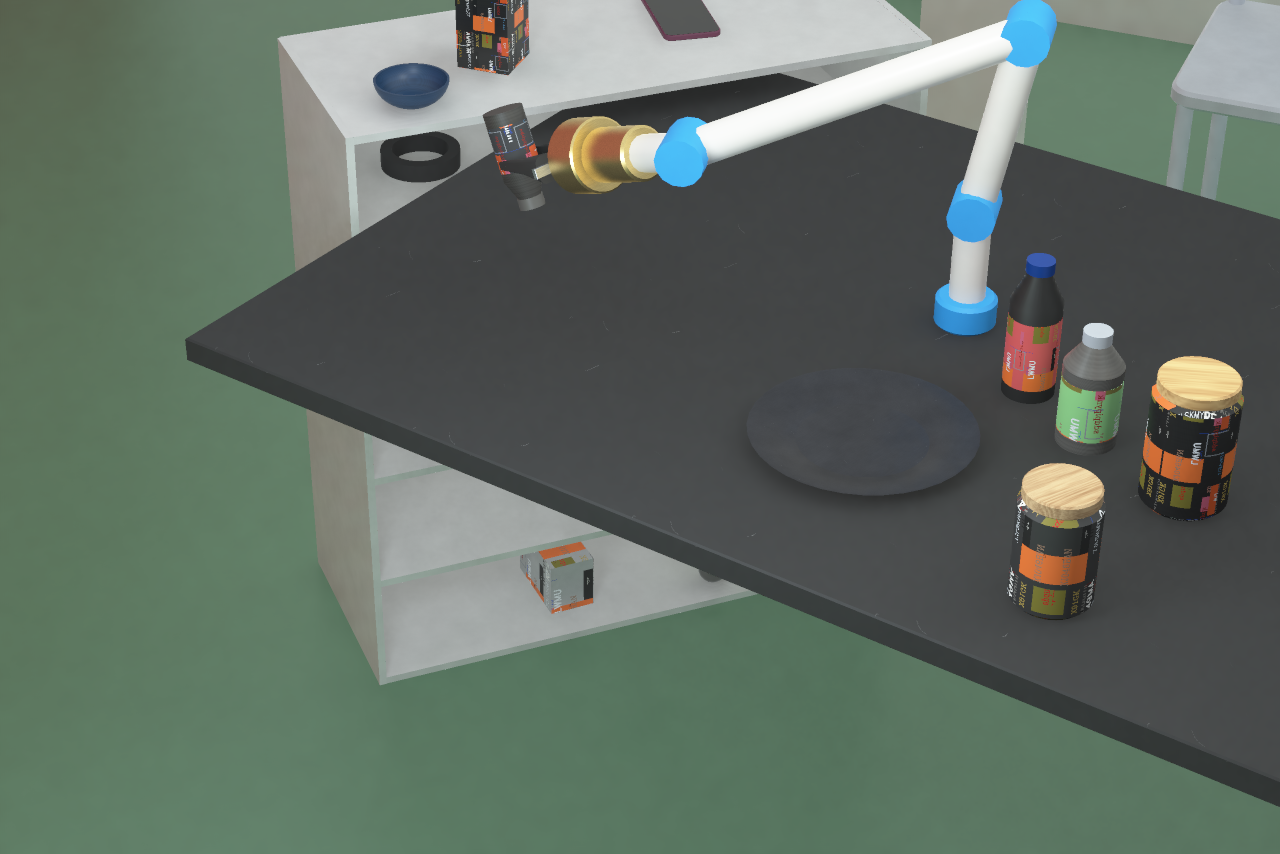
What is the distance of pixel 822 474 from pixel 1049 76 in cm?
288.1

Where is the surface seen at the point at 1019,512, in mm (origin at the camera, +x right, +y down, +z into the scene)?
(346, 78, 2298)

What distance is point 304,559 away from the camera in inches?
148.61

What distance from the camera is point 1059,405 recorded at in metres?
2.56

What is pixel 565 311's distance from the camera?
2.80 m

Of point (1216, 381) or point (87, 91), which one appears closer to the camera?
point (1216, 381)

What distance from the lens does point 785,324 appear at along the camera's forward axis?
9.121 ft

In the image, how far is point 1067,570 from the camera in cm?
229.6

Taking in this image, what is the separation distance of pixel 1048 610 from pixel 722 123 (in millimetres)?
611

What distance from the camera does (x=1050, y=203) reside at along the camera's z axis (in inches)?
118.99

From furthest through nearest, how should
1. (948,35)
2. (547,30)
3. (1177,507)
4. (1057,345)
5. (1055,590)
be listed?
1. (948,35)
2. (547,30)
3. (1057,345)
4. (1177,507)
5. (1055,590)

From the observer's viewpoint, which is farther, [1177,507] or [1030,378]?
[1030,378]

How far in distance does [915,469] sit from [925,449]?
4.3 centimetres

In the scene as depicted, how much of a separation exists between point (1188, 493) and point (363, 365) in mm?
877

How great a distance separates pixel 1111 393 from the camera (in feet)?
8.29

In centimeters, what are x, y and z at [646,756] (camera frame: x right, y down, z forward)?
(0.9, 44.5, 340.3)

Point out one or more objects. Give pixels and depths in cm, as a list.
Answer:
- plate (863, 431): 259.3 cm
- bottle (1033, 334): 260.0 cm

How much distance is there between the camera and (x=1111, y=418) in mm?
2547
